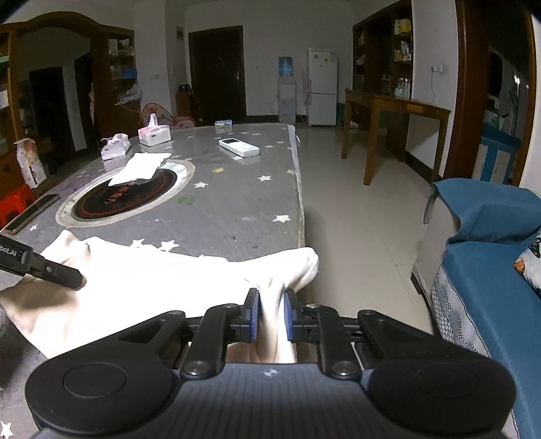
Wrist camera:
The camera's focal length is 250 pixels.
lens-to-surface at (97, 303) distance - 0.17 meters.
camera range to the surface at (252, 254) - 0.27 meters.
sensor-to-surface at (342, 95) distance - 3.94 meters.
the surface at (250, 337) depth value - 0.09 meters.
